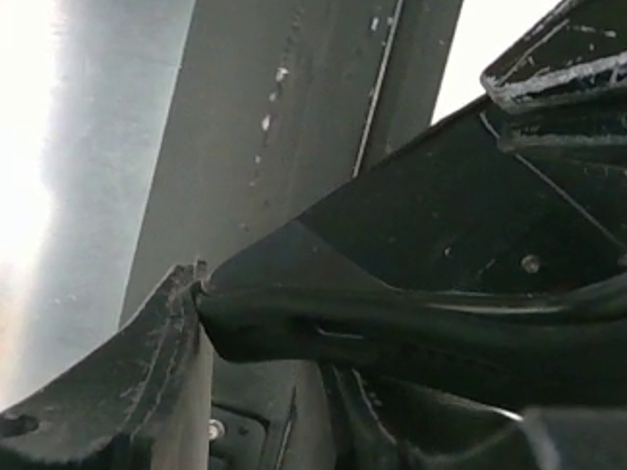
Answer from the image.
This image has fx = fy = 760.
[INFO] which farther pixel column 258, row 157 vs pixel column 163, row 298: Pixel column 258, row 157.
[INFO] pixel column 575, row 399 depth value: 10.9 centimeters.
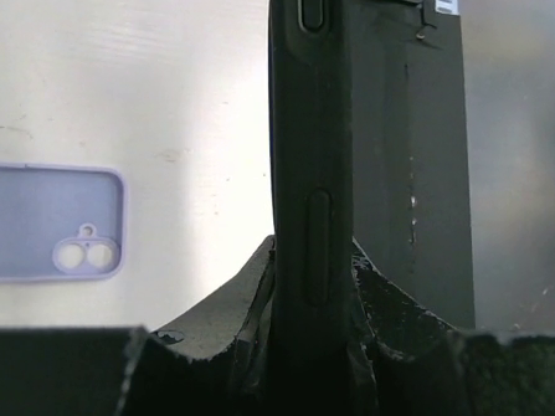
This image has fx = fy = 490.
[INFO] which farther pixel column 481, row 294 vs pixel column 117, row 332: Pixel column 481, row 294.
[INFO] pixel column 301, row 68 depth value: 7.4 centimeters.
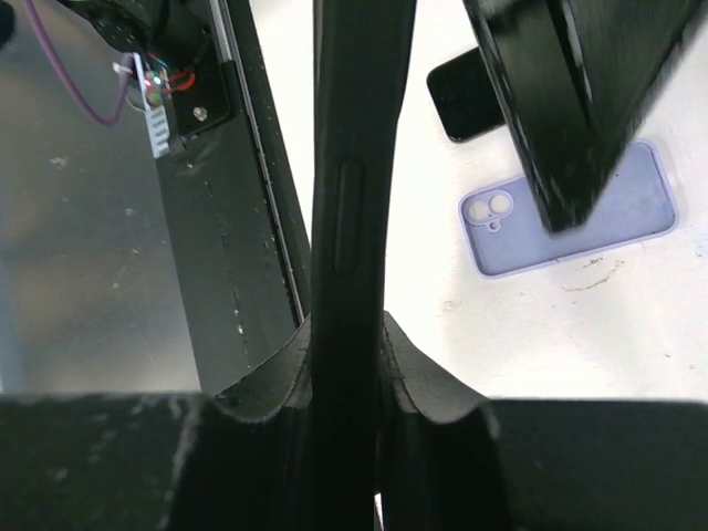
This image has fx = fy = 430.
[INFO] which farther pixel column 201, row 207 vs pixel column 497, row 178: Pixel column 201, row 207.
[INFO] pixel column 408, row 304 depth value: 38.3 centimeters.
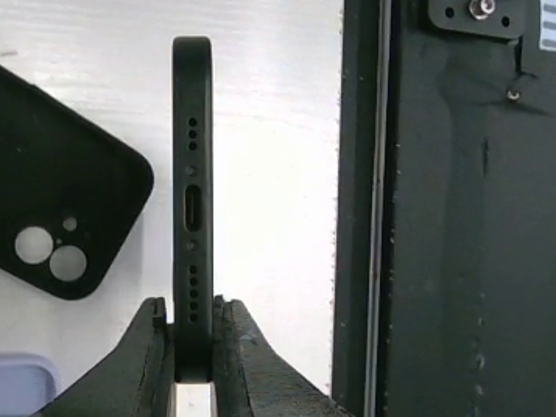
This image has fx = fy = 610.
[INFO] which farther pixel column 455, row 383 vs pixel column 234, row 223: Pixel column 455, row 383.
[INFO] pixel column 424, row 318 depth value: 35.9 centimeters.
